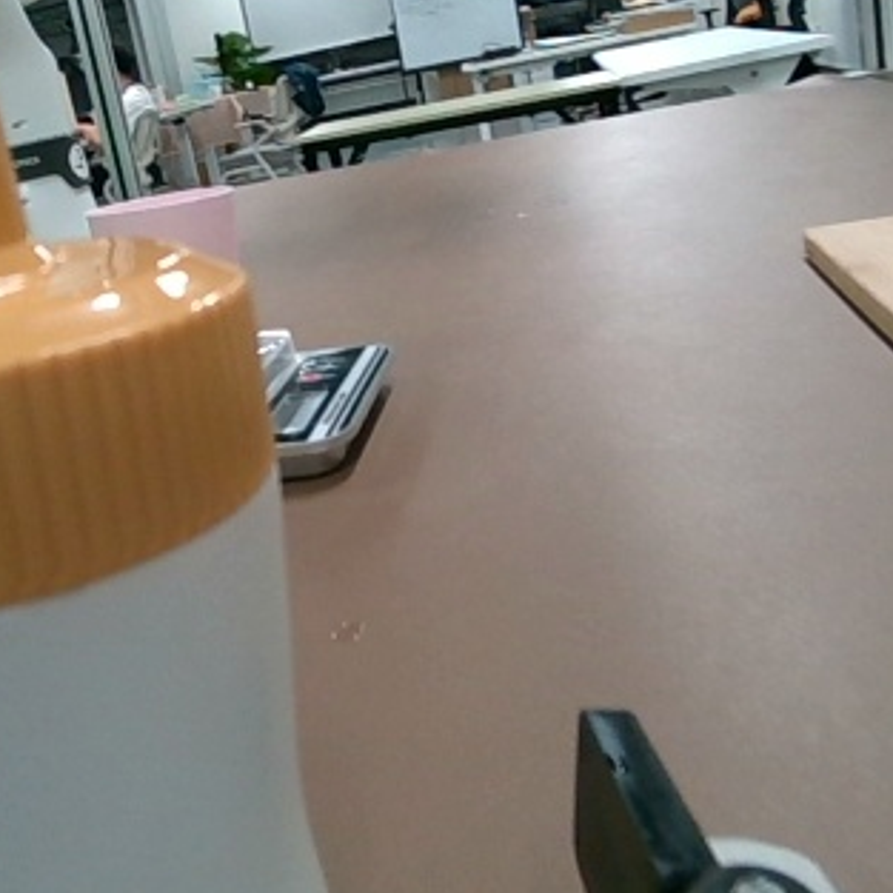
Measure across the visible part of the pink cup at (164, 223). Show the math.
Actual size ≈ 7.2 cm
Opposite edges: (89, 223), (235, 223)
Apparent size = 235 − 89 = 146 px
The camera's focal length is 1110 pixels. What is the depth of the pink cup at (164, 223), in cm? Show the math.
Distance = focal length × actual size ÷ apparent size = 1110 × 7.2 ÷ 146 = 54.7 cm
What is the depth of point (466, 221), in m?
1.023
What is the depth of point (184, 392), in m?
0.097
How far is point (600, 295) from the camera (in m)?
0.682
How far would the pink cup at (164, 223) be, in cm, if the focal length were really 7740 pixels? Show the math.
Distance = focal length × actual size ÷ apparent size = 7740 × 7.2 ÷ 146 = 381.7 cm
